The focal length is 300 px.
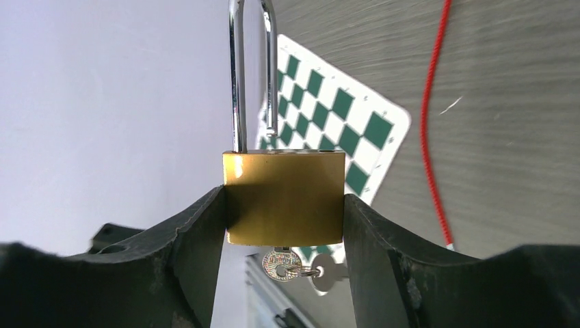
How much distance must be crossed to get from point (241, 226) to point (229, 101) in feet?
1.91

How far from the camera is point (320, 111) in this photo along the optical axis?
451 millimetres

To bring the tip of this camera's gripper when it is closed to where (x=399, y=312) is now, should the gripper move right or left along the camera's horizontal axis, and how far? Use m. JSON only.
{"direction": "right", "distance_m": 0.028}

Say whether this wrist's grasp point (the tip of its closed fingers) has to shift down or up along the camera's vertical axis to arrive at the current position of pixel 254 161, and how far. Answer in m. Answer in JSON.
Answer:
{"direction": "up", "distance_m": 0.018}

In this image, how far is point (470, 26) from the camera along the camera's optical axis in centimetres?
25.7

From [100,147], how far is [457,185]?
0.60 metres

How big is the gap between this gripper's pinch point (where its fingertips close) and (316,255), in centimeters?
36.2

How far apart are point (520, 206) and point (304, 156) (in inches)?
8.29

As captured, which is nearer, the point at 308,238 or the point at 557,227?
the point at 308,238

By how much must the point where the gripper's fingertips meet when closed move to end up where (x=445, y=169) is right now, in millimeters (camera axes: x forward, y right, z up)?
(139, 154, 13)

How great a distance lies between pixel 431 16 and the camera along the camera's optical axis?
28.8 cm

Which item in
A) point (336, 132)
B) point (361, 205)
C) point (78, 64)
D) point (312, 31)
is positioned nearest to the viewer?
point (361, 205)

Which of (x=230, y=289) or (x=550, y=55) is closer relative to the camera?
(x=550, y=55)

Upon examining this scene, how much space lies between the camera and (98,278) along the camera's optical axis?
0.05 metres

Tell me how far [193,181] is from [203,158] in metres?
0.06

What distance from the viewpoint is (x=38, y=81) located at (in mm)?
496

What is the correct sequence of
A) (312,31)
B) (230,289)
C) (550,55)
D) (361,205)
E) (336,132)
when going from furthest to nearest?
(230,289) → (312,31) → (336,132) → (550,55) → (361,205)

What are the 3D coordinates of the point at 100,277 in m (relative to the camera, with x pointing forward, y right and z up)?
(0.048, -0.031, -0.018)

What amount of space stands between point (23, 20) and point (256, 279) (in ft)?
2.20

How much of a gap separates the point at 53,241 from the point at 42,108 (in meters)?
0.24

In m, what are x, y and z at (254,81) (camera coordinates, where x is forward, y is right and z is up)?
(0.690, -0.088, 0.194)

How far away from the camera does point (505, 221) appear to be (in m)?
0.25

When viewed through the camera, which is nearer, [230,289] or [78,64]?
[78,64]

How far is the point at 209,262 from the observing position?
0.11 meters

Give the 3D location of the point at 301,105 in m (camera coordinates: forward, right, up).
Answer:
(0.494, 0.017, 0.099)

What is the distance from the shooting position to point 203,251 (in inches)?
3.94

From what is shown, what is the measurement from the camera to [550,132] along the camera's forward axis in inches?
8.53
